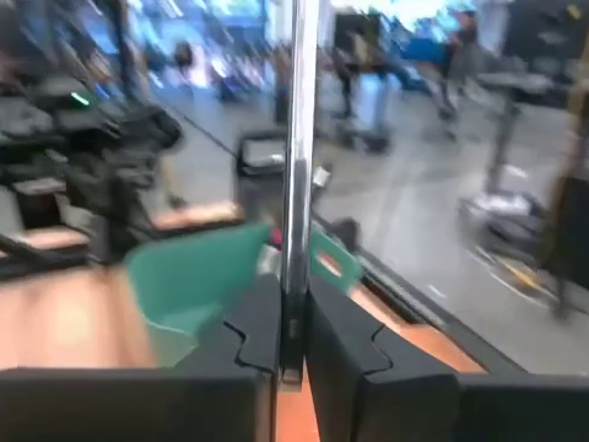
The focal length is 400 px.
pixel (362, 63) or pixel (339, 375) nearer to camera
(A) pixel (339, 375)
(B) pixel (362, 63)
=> (A) pixel (339, 375)
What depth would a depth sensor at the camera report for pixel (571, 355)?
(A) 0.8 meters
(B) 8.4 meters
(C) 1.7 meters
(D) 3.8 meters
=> (C) 1.7 meters
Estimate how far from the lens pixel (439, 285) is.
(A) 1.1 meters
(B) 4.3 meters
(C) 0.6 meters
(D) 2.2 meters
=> (D) 2.2 meters
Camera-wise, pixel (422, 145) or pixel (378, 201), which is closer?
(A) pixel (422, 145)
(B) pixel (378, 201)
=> (B) pixel (378, 201)
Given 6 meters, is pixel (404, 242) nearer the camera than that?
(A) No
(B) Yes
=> (B) Yes
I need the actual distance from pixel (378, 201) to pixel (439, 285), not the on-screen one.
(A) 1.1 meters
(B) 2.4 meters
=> (A) 1.1 meters
